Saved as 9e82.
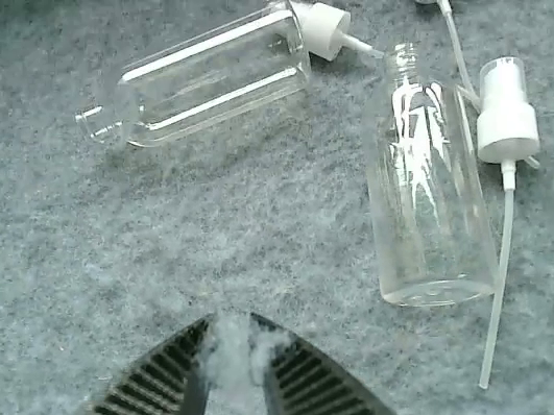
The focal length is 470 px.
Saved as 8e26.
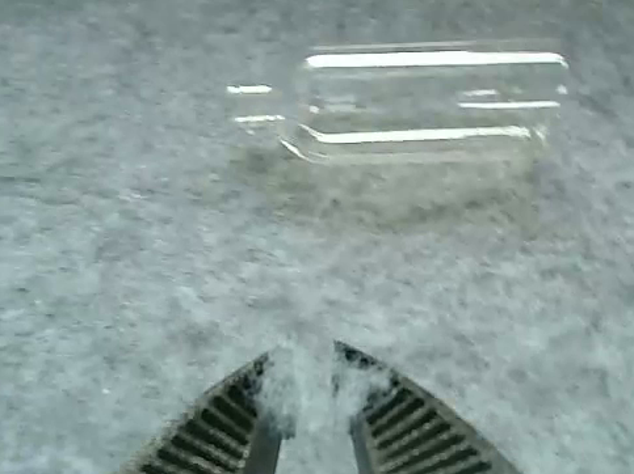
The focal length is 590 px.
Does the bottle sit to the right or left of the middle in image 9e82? right
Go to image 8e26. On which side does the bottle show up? right
